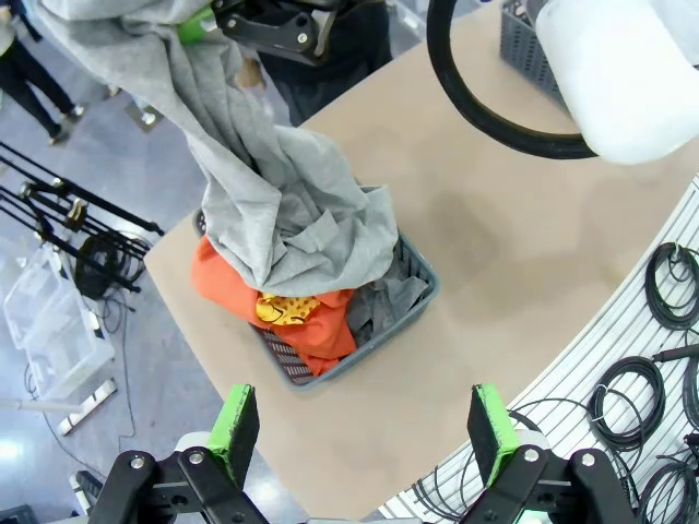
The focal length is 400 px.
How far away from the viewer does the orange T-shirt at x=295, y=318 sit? The orange T-shirt at x=295, y=318 sits about 458 millimeters away.
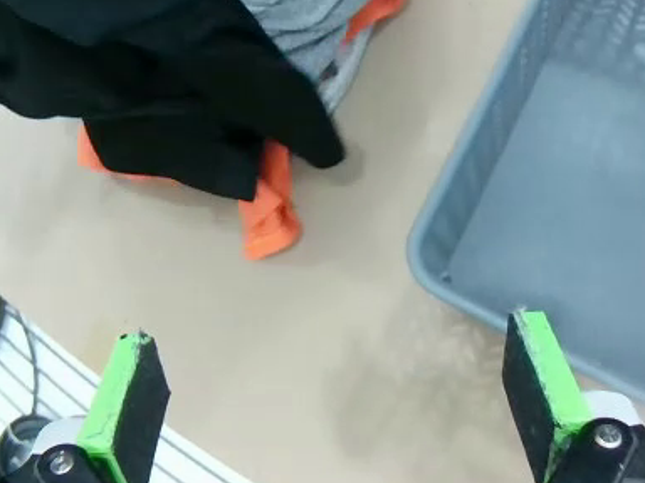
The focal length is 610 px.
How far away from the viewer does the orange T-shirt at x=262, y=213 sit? The orange T-shirt at x=262, y=213 sits about 422 millimeters away.
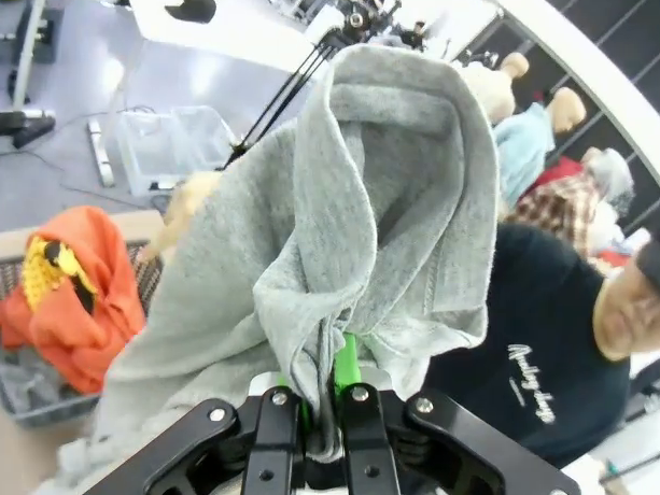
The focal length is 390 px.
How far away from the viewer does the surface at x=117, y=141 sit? The surface at x=117, y=141 sits about 1958 millimeters away.
